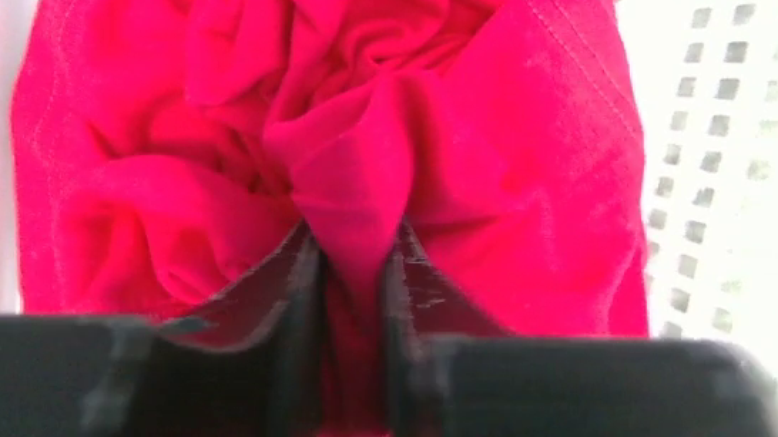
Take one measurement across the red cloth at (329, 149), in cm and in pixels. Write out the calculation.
Actual span ≈ 17.3 cm
Endpoints: (17, 174), (639, 125)
Apparent span = √((639 − 17)² + (174 − 125)²) = 624 px
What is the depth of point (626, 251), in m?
0.150
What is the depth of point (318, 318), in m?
0.096
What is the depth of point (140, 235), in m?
0.142
